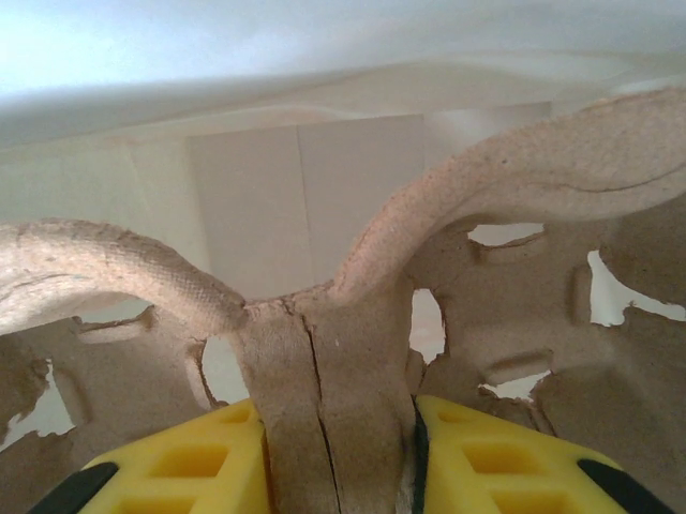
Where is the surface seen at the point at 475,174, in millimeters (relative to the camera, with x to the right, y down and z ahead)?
(22, -13, 66)

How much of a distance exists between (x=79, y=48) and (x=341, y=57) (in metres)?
0.152

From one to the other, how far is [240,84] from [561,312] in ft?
0.684

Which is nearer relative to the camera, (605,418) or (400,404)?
(400,404)

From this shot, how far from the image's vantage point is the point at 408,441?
0.244 ft

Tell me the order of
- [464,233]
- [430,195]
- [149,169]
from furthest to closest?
[149,169]
[464,233]
[430,195]

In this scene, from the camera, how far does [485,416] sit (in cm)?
7.7

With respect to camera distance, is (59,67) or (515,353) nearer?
(515,353)

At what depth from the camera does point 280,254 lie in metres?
0.269

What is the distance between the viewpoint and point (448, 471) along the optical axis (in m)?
0.060

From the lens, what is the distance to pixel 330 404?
2.80 inches

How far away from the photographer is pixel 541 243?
0.312ft

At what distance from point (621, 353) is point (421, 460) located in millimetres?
66

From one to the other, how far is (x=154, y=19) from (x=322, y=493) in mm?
256

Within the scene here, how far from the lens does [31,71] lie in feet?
0.817

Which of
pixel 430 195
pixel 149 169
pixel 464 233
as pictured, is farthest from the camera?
pixel 149 169

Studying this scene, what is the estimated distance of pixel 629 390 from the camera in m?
0.103

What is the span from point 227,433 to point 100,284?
3.3 cm

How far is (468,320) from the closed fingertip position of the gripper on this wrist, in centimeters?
3.7

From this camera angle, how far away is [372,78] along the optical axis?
0.756ft

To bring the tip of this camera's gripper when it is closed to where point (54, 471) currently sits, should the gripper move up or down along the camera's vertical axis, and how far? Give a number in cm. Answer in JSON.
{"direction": "down", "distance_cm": 2.2}

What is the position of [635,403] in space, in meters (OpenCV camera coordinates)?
(0.073, 0.036, 0.103)

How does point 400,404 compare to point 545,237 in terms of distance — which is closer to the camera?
point 400,404

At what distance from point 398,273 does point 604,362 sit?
0.230 feet

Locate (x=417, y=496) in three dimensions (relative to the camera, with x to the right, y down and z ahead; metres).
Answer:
(0.015, 0.045, 0.078)

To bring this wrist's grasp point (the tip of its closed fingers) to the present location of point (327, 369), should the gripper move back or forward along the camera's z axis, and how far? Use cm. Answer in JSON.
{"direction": "back", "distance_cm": 2.2}

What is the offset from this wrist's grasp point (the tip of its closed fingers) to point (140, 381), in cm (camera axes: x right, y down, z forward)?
(-5.0, -0.5, 1.0)
